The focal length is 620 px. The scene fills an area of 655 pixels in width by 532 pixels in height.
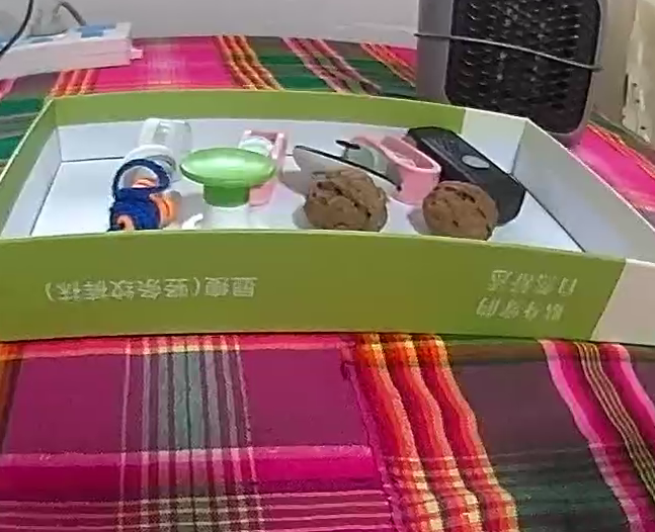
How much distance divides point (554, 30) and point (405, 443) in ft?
0.98

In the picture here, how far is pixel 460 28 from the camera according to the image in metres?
0.35

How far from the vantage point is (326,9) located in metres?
0.66

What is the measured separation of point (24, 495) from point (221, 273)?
0.258ft

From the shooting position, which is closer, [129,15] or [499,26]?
[499,26]

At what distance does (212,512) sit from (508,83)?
31.9 cm

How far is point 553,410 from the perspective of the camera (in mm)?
180

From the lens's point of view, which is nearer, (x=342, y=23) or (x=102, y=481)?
(x=102, y=481)

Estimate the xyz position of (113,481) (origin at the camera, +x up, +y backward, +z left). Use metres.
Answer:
(-0.050, -0.134, 0.050)

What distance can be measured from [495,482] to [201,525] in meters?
0.08

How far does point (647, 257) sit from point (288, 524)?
0.18 metres

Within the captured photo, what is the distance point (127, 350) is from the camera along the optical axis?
0.569 ft

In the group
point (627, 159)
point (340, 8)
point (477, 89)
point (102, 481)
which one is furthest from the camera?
point (340, 8)

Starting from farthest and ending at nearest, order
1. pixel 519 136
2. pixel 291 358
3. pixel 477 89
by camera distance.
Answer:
pixel 477 89, pixel 519 136, pixel 291 358

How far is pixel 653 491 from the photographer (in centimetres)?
15.8

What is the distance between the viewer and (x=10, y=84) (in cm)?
42.4

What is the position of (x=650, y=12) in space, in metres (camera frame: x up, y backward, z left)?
(0.342, -0.663, -0.404)

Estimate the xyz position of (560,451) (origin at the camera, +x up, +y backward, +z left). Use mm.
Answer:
(-49, -166, -68)

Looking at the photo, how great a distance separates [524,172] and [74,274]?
0.24 metres

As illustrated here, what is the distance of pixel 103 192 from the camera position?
25.9cm

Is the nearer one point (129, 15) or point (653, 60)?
point (129, 15)

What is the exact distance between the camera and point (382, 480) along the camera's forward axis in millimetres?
146

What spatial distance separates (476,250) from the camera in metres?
0.18
